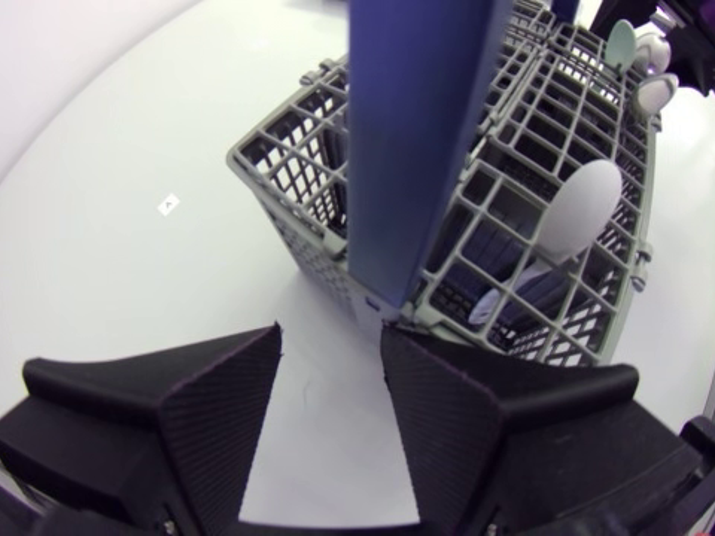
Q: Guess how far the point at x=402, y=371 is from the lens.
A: The depth is 9.1cm.
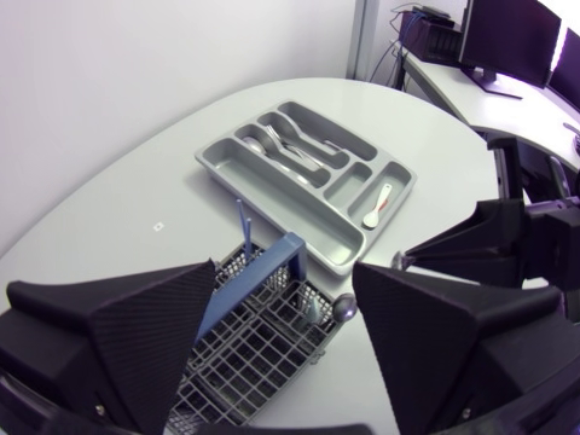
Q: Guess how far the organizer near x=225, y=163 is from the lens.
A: The depth is 55.8cm.
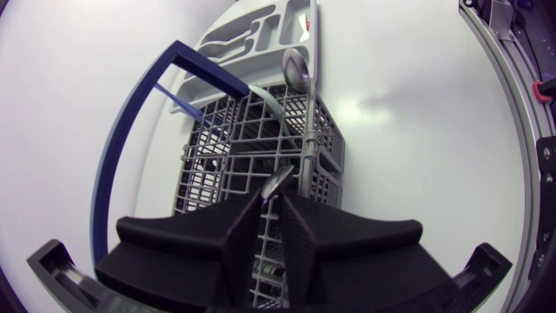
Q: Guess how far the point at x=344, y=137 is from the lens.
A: The depth is 24.0cm.
